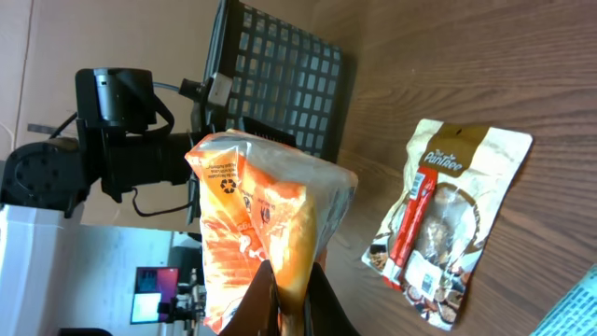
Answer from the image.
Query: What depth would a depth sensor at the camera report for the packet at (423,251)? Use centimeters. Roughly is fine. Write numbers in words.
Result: Thirty-six centimetres
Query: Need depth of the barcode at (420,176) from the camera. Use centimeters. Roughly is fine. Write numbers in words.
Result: Thirty-seven centimetres
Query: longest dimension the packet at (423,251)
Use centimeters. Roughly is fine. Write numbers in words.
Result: Twenty-two centimetres
